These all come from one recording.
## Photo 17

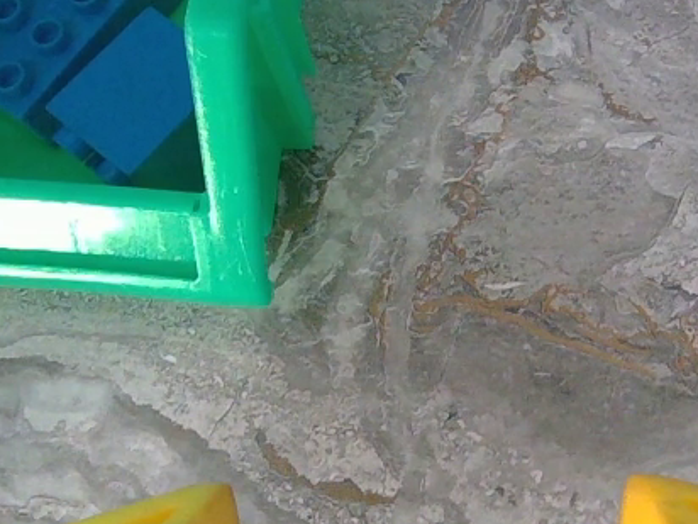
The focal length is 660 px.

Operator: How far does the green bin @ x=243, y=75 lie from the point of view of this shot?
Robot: 12.9 cm
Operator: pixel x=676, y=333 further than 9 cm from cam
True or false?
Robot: True
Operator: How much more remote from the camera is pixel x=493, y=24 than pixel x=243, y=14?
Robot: 7.9 cm
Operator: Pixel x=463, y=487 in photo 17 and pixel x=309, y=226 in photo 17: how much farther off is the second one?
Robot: 2.7 cm
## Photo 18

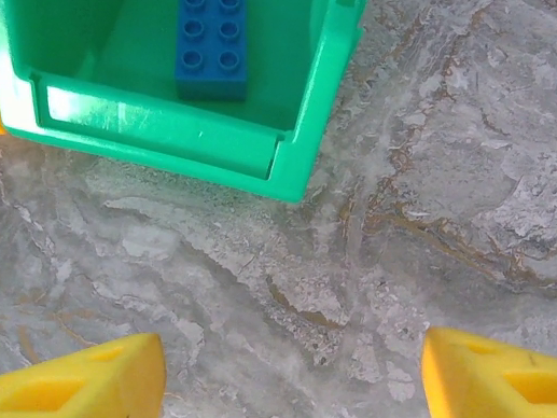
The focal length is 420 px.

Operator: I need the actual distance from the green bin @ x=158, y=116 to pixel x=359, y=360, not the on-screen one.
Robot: 13.0 cm
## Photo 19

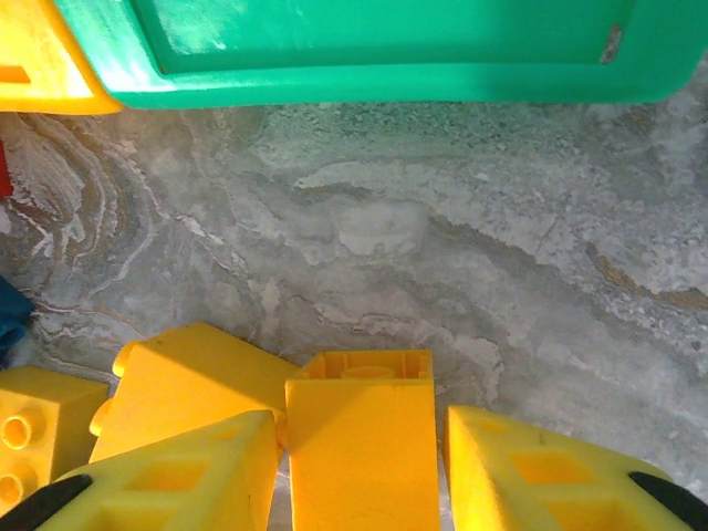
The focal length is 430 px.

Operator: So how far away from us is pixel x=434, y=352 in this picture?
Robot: 11.9 cm
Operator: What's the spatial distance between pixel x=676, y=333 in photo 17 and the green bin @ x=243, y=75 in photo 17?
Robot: 12.7 cm
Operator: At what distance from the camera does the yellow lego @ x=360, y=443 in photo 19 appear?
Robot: 8.9 cm
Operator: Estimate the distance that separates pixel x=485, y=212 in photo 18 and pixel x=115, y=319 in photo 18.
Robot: 17.6 cm
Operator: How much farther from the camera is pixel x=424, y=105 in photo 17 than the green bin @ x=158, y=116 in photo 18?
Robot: 4.3 cm
